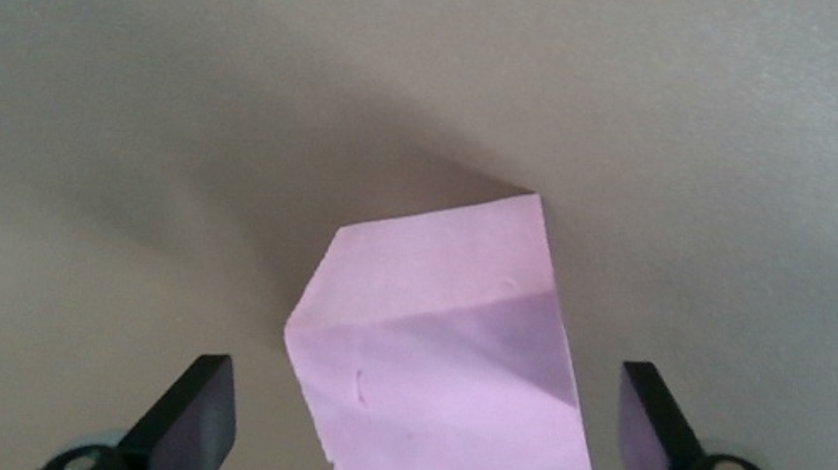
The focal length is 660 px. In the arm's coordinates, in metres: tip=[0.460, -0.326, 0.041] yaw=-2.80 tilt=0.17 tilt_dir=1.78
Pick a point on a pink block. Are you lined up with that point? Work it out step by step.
Pink block: pixel (424, 333)
Going straight down, the gripper lands at: (427, 393)
Gap right in the picture ~ 0.001 m
Gap up in the picture ~ 0.026 m
Picture right, in the arm's axes = (cos(yaw), sin(yaw)) = (cos(-2.80), sin(-2.80)) = (-0.942, -0.335)
Picture up, in the arm's axes = (-sin(yaw), cos(yaw)) = (0.335, -0.942)
Move = gap right * picture right + gap up * picture up = 0.001 * (-0.942, -0.335) + 0.026 * (0.335, -0.942) = (0.008, -0.025) m
Goal = tip + move = (0.460, -0.326) + (0.008, -0.025) = (0.468, -0.351) m
Distance to move = sqrt(0.008**2 + (-0.025)**2) = 0.026 m
Lined up (within 0.02 m)? 0.026 >= 0.02, so no
